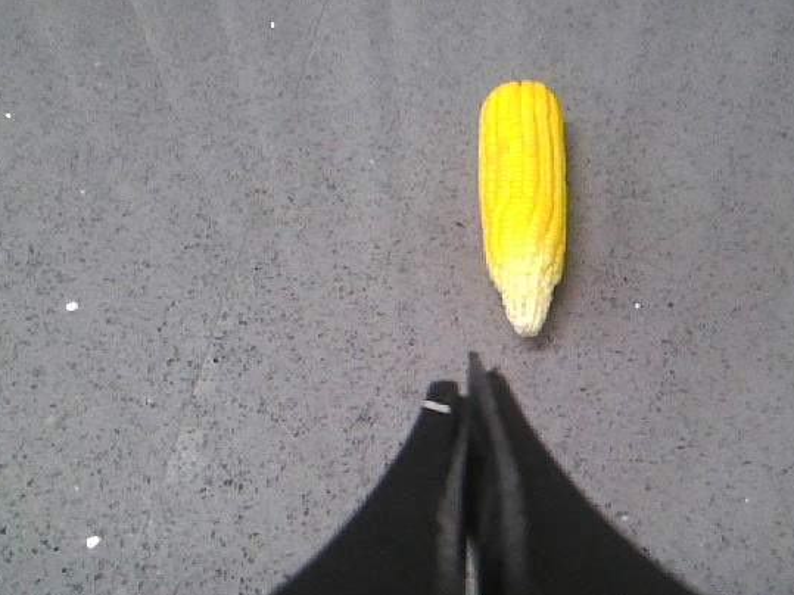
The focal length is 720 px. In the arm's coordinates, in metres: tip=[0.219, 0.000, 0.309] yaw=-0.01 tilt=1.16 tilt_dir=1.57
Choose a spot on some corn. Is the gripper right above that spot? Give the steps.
Corn: pixel (523, 170)
Going straight down, the gripper lands: below the picture
Gap right in the picture: about 0.028 m
Gap up in the picture: about 0.242 m
Picture right, in the arm's axes = (cos(yaw), sin(yaw)) = (cos(-0.01), sin(-0.01)) = (1.000, -0.010)
Picture up, in the arm's axes = (-sin(yaw), cos(yaw)) = (0.010, 1.000)
Move = gap right * picture right + gap up * picture up = 0.028 * (1.000, -0.010) + 0.242 * (0.010, 1.000) = (0.030, 0.242) m
Target = tip + move = (0.219, 0.000) + (0.030, 0.242) = (0.249, 0.242) m
Length of the move = sqrt(0.030^2 + 0.242^2) = 0.244 m
Lined up (within 0.02 m)? 0.244 >= 0.02, so no
